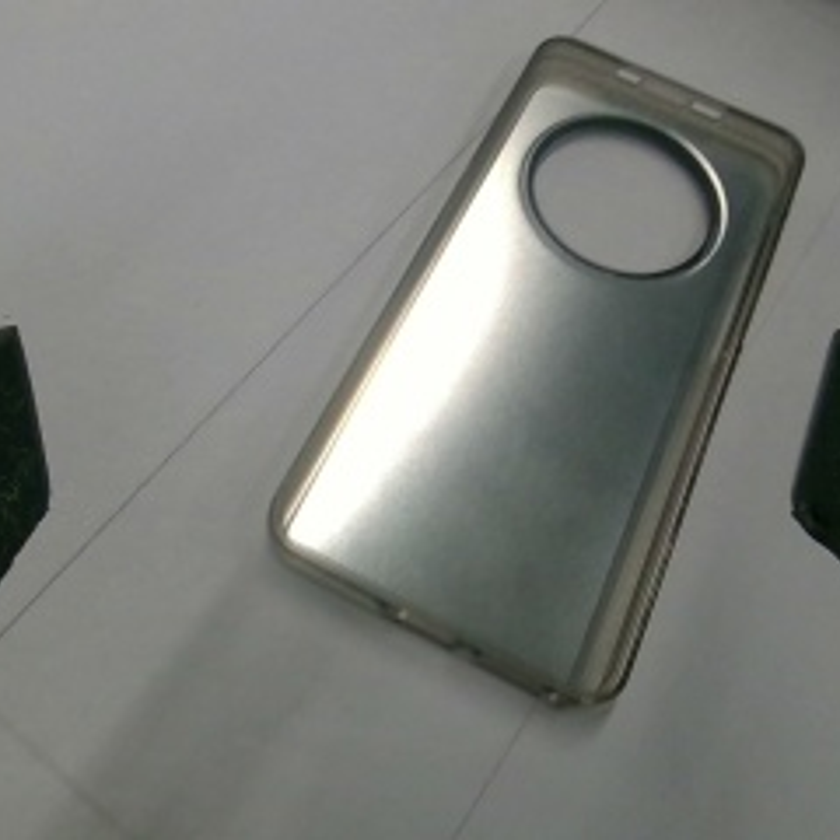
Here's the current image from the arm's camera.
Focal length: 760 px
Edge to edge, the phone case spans 8.3 centimetres.
